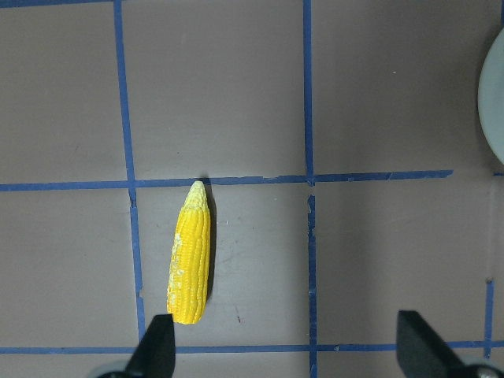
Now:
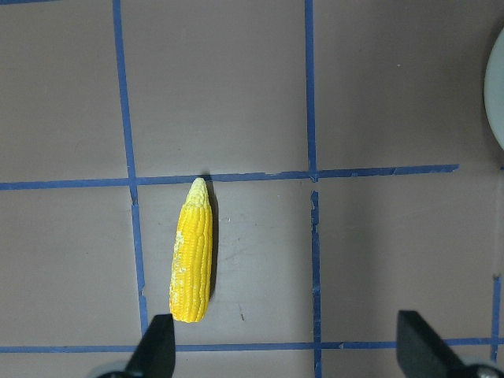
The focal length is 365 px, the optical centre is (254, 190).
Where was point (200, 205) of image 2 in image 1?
[199, 208]
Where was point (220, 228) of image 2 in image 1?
[217, 231]
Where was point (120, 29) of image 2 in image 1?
[120, 33]
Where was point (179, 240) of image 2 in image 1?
[177, 242]
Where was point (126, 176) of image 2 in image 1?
[125, 178]
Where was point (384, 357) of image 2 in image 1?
[379, 360]
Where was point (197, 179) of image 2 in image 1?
[196, 182]
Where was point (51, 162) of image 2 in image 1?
[51, 164]
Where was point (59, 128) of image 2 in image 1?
[59, 131]
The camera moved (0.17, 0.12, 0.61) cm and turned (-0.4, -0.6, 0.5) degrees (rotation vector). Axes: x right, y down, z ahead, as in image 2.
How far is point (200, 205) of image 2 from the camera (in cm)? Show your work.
Same point in image 1: (199, 208)
Lens distortion: small
Without the rotation = (199, 208) rotated by (0.4, 0.6, -0.5) degrees = (203, 206)
Shift in x = 203 − 200 = 3 px, too small to triangulate
Depth ≈ 45.3 cm
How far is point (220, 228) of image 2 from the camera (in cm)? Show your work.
Same point in image 1: (217, 231)
Lens distortion: small
Without the rotation = (217, 231) rotated by (0.4, 0.6, -0.5) degrees = (221, 229)
Shift in x = 221 − 220 = 1 px, too small to triangulate
Depth ≈ 48.9 cm
